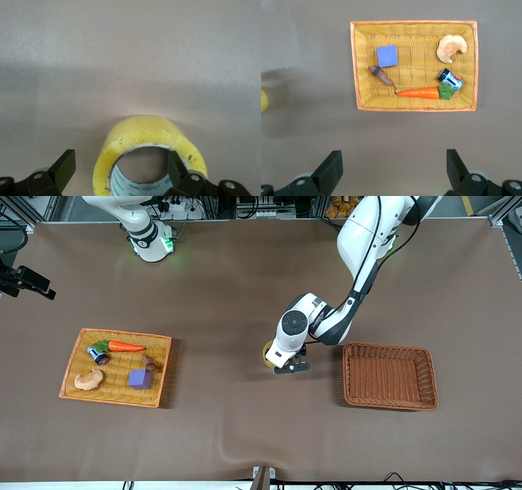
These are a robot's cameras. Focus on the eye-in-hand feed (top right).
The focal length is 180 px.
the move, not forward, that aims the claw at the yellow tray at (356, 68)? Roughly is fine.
left: 0.15 metres, up: 0.07 metres
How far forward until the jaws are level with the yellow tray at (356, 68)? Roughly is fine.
0.42 metres
